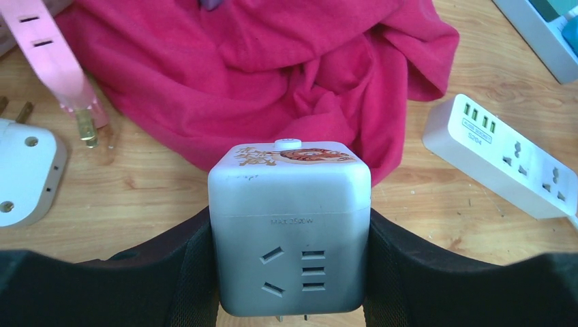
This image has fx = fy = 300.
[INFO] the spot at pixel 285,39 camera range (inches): 7.3
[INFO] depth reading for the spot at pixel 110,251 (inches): 6.8
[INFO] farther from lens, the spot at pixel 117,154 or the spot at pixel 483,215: spot at pixel 483,215
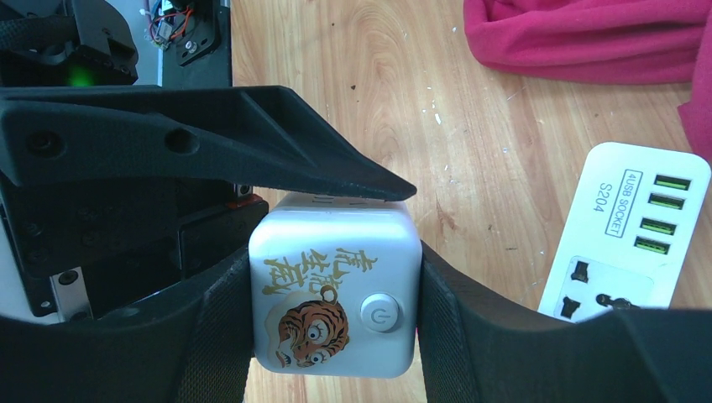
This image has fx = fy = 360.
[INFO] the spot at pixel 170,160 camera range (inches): 4.3
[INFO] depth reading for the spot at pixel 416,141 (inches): 10.7
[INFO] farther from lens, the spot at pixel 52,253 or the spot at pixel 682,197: spot at pixel 682,197
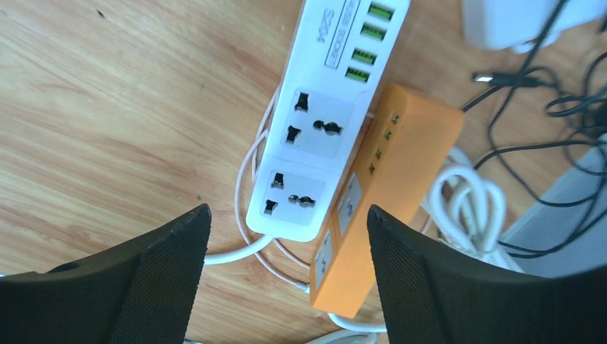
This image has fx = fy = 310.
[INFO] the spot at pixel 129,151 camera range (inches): 8.4
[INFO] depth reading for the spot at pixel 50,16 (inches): 7.0
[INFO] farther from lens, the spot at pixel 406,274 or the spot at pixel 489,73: spot at pixel 489,73
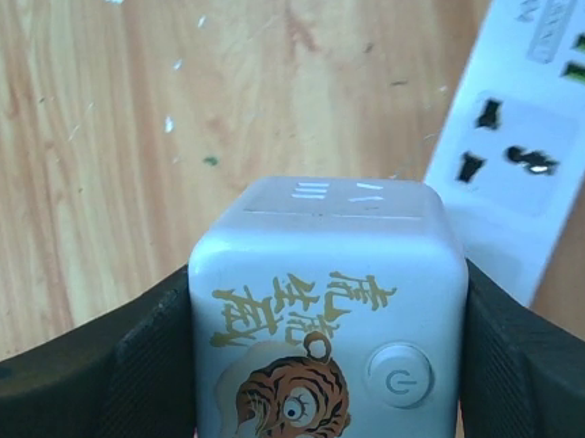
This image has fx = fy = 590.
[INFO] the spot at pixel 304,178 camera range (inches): 6.3
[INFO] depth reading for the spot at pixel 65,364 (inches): 3.4
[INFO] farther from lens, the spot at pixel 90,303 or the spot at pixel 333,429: spot at pixel 90,303
